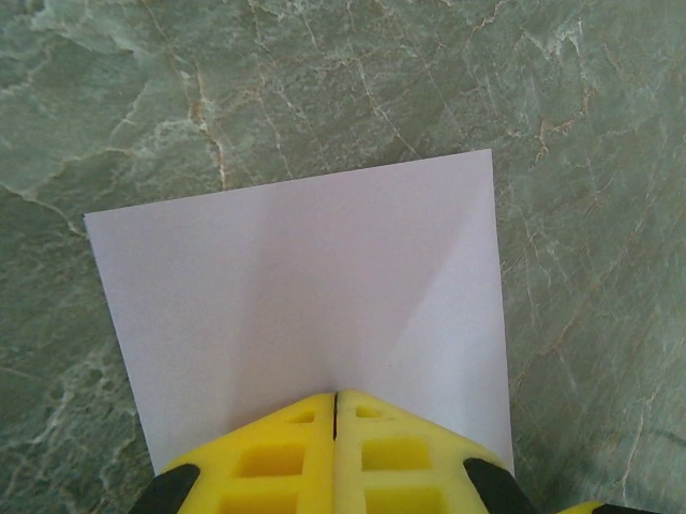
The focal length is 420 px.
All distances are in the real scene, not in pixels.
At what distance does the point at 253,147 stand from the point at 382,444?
5.8 centimetres

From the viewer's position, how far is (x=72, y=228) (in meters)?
0.06

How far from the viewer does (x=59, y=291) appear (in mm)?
63

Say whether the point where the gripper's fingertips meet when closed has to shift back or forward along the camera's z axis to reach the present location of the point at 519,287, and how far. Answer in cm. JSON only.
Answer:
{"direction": "forward", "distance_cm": 3.9}

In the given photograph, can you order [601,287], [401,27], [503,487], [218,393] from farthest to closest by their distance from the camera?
1. [601,287]
2. [401,27]
3. [218,393]
4. [503,487]

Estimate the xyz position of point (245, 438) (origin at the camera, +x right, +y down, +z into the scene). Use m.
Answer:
(-0.015, 0.030, 0.070)

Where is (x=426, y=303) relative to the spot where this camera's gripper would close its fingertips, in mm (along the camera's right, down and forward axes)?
(21, -23, 13)

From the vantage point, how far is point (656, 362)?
8.03 inches

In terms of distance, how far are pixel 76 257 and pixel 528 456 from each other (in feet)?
0.48

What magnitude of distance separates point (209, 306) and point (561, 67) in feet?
0.45

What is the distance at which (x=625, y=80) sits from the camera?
0.543 feet

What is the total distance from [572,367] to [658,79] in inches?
5.25

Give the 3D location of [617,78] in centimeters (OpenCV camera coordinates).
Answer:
(10.8, -7.0, 16.2)

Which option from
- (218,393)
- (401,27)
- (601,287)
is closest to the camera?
(218,393)

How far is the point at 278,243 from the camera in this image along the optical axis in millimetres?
82

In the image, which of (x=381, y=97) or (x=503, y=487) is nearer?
(x=503, y=487)

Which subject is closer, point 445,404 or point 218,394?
point 218,394

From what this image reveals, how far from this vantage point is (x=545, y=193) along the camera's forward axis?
0.450ft

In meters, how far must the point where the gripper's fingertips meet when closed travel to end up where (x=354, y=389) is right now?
0.006

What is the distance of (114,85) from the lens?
65 millimetres

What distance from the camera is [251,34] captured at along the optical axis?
7.7cm

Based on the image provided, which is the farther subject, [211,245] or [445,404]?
[445,404]

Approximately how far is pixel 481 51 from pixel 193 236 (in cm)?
9.3

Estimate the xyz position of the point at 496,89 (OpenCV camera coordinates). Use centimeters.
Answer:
(4.5, -4.8, 11.9)

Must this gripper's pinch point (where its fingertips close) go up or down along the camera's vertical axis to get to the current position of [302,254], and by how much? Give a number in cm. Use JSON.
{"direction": "up", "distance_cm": 3.5}

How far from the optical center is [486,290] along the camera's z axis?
12.0cm

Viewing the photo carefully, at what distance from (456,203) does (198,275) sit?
0.07 meters
